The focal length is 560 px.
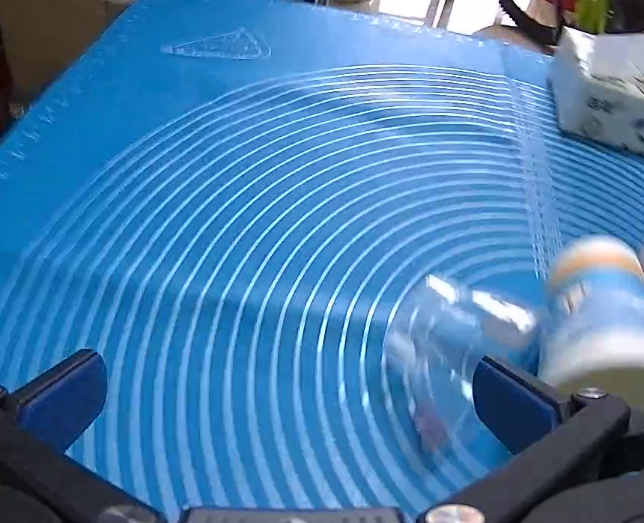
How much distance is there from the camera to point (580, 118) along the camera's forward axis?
0.37 metres

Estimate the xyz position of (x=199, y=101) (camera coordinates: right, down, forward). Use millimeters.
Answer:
(-81, -107, 356)

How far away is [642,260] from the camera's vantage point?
0.26 metres

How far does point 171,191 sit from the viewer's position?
29.8 centimetres

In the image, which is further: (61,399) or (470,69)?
(470,69)

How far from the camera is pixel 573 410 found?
0.10 meters

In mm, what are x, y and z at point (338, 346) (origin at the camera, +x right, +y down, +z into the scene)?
(8, 38, 247)

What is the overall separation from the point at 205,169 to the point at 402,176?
0.12m

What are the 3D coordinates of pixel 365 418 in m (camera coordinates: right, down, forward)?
(0.018, 0.065, 0.225)

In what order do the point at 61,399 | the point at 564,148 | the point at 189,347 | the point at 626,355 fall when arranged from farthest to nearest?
1. the point at 564,148
2. the point at 189,347
3. the point at 626,355
4. the point at 61,399

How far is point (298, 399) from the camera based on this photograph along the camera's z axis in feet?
0.75

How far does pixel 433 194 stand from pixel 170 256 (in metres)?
0.15

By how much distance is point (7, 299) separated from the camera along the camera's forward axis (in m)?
0.24

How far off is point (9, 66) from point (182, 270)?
803 millimetres

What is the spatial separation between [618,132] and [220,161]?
0.950 ft

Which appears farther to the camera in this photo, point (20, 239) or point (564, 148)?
point (564, 148)

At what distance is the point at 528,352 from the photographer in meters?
0.25

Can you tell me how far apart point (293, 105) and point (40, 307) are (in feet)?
0.69

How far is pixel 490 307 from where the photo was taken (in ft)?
0.89

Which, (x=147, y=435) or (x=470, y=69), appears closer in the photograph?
(x=147, y=435)

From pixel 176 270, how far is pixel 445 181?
0.548 ft

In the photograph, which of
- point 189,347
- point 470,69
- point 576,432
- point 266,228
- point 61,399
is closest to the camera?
point 576,432

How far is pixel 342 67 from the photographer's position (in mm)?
403
